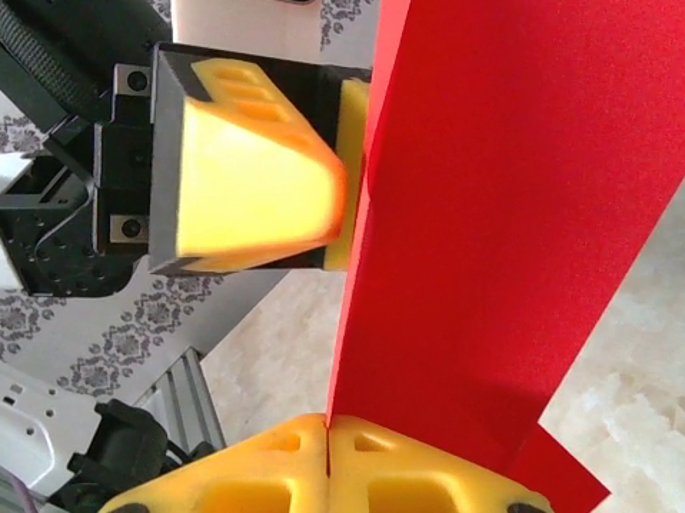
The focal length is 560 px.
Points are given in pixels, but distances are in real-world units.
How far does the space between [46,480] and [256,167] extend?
1.316ft

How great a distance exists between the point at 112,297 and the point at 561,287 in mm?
722

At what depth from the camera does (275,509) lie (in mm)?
73

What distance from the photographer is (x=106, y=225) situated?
17.0cm

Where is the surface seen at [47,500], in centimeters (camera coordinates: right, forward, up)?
(-21.9, 41.4, -18.2)

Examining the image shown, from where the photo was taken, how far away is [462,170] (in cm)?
8.3

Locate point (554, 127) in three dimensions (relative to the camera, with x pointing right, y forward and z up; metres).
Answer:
(0.030, 0.081, 0.019)

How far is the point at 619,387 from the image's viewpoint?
353 millimetres

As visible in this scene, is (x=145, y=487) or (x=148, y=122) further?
(x=148, y=122)

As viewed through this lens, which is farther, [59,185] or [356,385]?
[59,185]

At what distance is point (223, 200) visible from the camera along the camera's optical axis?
0.345ft

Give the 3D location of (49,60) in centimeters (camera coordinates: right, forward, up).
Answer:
(-11.3, 20.8, 7.6)

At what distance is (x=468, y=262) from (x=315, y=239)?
1.11 inches

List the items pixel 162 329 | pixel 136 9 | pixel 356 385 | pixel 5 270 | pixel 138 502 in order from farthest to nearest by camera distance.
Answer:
pixel 162 329
pixel 5 270
pixel 136 9
pixel 356 385
pixel 138 502

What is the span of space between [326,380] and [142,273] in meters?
0.329

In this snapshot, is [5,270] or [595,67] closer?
[595,67]

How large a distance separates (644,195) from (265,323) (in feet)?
2.098

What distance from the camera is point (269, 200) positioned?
10.3 cm

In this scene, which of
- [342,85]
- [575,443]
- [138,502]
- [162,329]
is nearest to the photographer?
[138,502]

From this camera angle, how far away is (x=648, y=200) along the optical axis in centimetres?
8.5

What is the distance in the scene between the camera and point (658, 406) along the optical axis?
0.330 m

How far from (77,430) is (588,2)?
0.450 metres

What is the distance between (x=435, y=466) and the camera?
74mm
